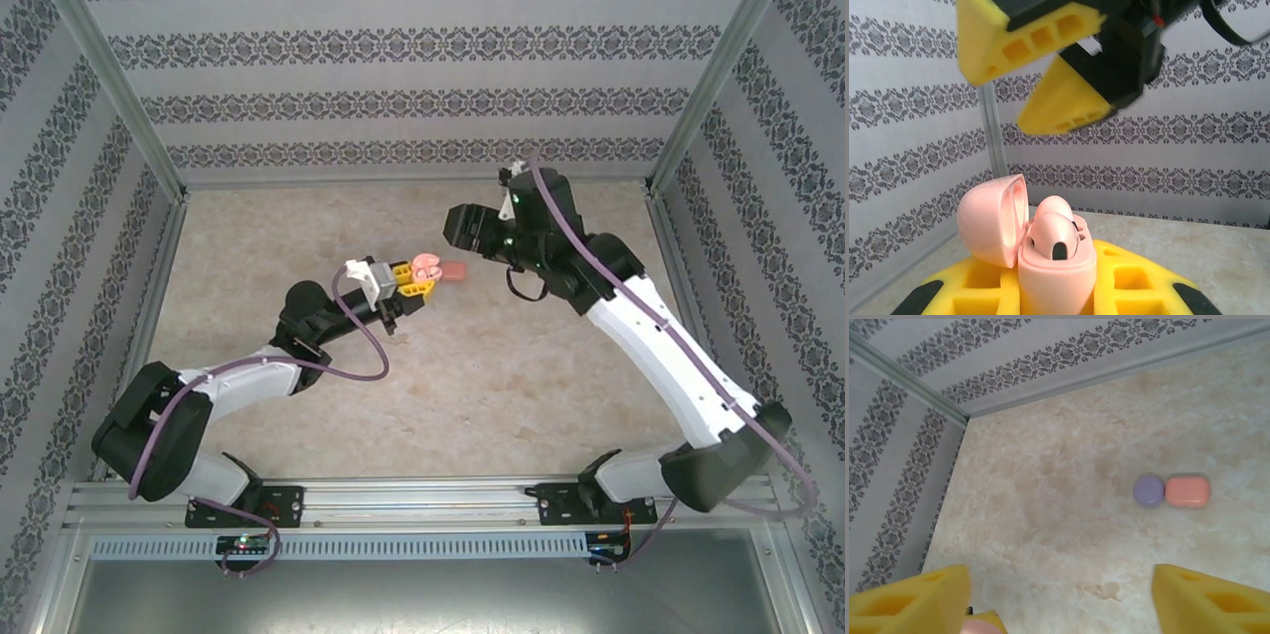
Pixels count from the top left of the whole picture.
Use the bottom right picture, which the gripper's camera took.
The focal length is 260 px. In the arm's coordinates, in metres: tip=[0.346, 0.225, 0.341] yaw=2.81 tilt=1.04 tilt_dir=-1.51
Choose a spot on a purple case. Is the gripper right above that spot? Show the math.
Purple case: pixel (1149, 491)
Going straight down, the gripper lands at: (1194, 599)
Gap right in the picture ≈ -0.028 m
Gap up in the picture ≈ 0.156 m
Picture right, in the arm's axes = (cos(yaw), sin(yaw)) = (cos(2.81), sin(2.81)) = (-0.946, 0.326)
Picture up, in the arm's axes = (-sin(yaw), cos(yaw)) = (-0.326, -0.946)
Move = gap right × picture right + gap up × picture up = -0.028 × (-0.946, 0.326) + 0.156 × (-0.326, -0.946) = (-0.024, -0.157) m
New position = tip + move = (0.346, 0.225) + (-0.024, -0.157) = (0.322, 0.068) m
Length of the move = √((-0.024)² + (-0.157)²) = 0.159 m
Lined up (within 0.02 m)? 0.159 ≥ 0.02, so no
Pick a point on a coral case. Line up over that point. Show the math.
Coral case: pixel (1187, 491)
Going straight down, the gripper lands at: (1194, 599)
Gap right in the picture ≈ 0.025 m (as if seen from straight overhead; perspective puts the point's pixel left of the landing spot)
Gap up in the picture ≈ 0.143 m
Picture right, in the arm's axes = (cos(yaw), sin(yaw)) = (cos(2.81), sin(2.81)) = (-0.946, 0.326)
Picture up, in the arm's axes = (-sin(yaw), cos(yaw)) = (-0.326, -0.946)
Move = gap right × picture right + gap up × picture up = 0.025 × (-0.946, 0.326) + 0.143 × (-0.326, -0.946) = (-0.070, -0.127) m
New position = tip + move = (0.346, 0.225) + (-0.070, -0.127) = (0.276, 0.098) m
Length of the move = √((-0.070)² + (-0.127)²) = 0.145 m
Lined up before moving (within 0.02 m)? 0.145 ≥ 0.02, so no
